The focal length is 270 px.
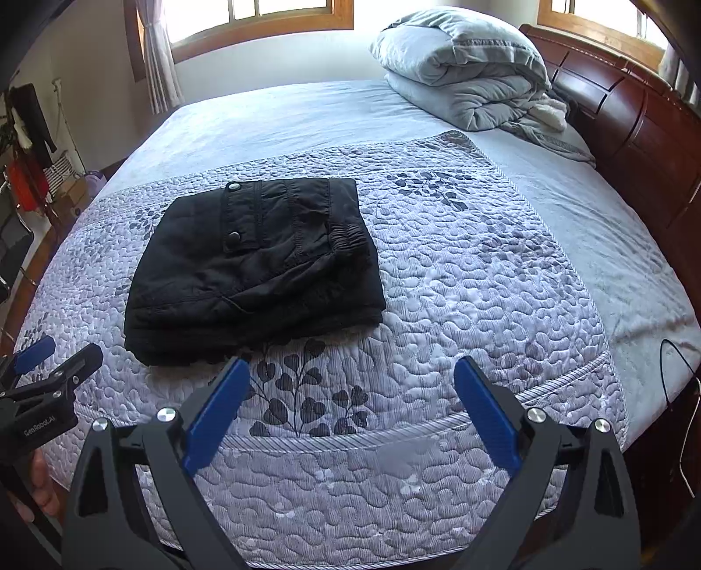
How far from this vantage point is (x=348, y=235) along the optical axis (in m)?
0.309

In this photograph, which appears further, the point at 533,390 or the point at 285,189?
the point at 285,189

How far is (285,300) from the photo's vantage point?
0.293 meters

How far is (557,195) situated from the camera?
0.491 meters

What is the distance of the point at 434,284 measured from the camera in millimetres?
343

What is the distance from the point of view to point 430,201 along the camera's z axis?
461 mm

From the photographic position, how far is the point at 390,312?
0.323 m

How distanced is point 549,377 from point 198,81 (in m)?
2.395

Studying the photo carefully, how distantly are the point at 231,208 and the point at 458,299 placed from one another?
12.52 inches

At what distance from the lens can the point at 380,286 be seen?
0.324 m

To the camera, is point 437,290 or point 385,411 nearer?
point 385,411

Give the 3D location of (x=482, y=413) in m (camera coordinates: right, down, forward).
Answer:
(0.051, 0.049, 0.090)

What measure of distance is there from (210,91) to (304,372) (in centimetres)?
215.9

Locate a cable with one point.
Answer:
[700, 396]

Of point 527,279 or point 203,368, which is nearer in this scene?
point 203,368

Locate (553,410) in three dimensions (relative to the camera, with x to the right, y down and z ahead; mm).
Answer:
(239, 144, 231)

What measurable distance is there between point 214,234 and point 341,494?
332mm

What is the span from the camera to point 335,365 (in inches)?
11.33
